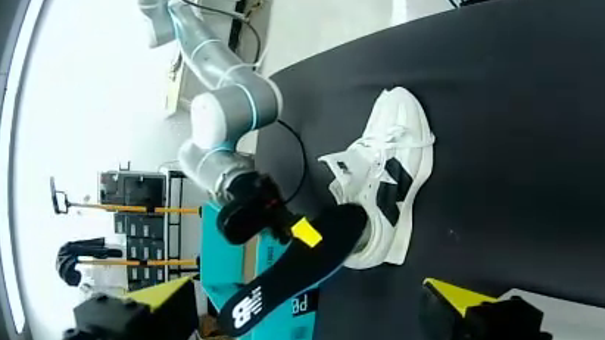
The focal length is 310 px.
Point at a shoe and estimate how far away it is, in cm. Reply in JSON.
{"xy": [383, 168], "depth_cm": 42.9}
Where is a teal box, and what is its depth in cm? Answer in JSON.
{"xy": [286, 330], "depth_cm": 61.5}
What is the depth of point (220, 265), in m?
0.937
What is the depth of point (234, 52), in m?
3.447
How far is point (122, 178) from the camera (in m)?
2.545
